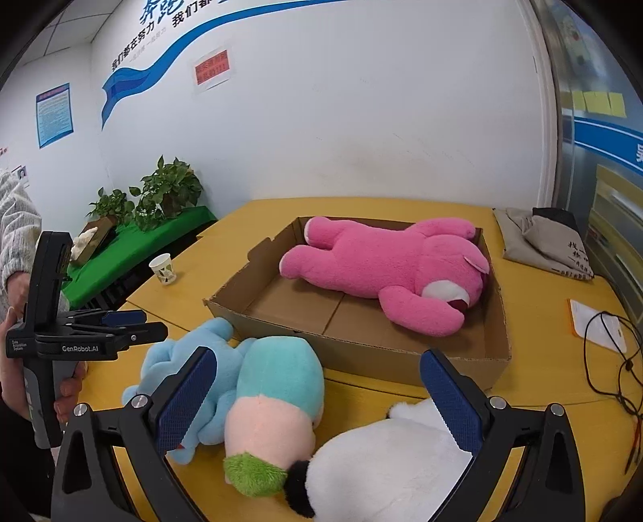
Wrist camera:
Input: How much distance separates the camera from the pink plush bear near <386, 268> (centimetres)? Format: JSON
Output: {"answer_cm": 38.8}
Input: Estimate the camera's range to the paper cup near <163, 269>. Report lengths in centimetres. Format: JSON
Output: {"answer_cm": 59.9}
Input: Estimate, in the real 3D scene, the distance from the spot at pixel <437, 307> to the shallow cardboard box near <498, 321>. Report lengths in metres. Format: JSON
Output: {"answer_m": 0.098}
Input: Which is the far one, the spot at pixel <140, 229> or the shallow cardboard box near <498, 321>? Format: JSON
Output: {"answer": "spot at pixel <140, 229>"}
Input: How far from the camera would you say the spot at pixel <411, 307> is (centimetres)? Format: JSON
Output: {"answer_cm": 34.0}
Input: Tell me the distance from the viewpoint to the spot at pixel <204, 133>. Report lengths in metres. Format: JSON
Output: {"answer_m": 1.051}
